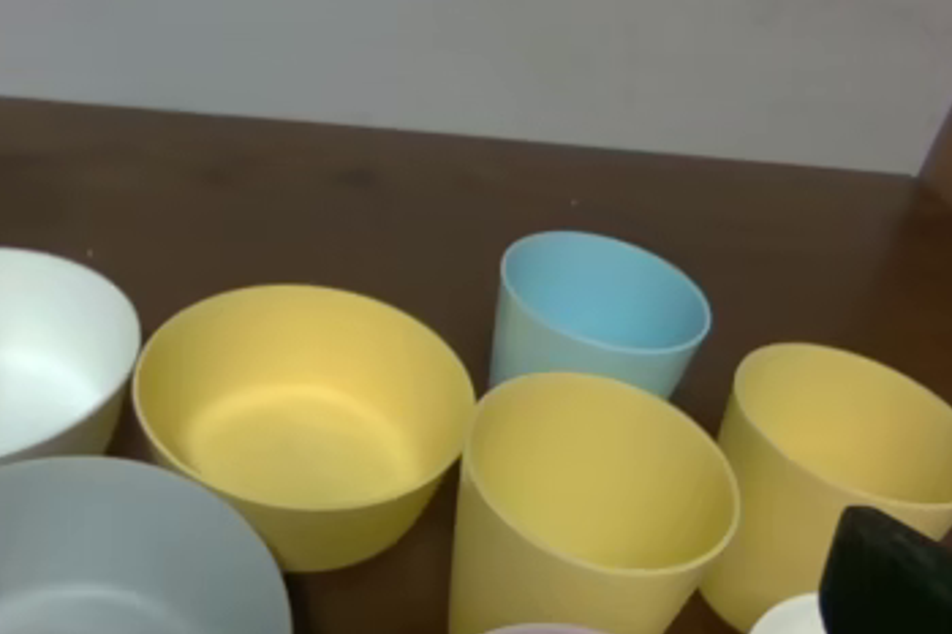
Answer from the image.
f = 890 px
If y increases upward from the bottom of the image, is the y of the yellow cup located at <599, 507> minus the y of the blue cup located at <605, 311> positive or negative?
negative
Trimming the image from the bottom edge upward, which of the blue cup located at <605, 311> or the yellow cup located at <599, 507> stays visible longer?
the blue cup
